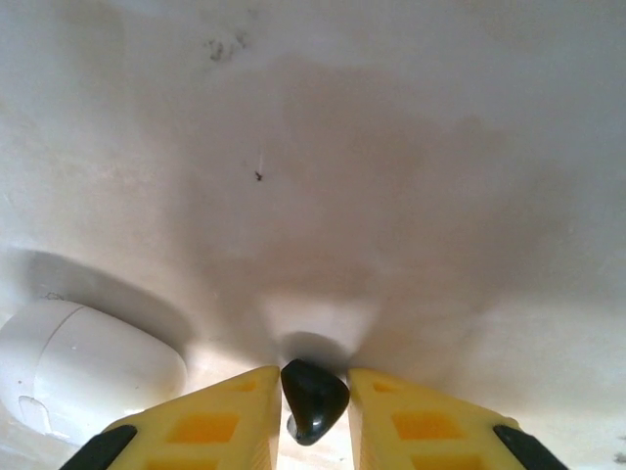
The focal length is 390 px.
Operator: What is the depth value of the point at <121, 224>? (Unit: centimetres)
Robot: Estimated at 7.9 cm.
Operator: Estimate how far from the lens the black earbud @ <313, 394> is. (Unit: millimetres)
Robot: 86 mm or so.
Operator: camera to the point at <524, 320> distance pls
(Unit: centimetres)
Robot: That's 7.0 cm.
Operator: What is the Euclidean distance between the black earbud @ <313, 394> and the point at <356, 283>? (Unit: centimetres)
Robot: Roughly 3.0 cm.
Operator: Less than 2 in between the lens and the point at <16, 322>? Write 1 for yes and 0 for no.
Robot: 0
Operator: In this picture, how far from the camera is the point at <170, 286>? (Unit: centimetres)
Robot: That's 8.7 cm.
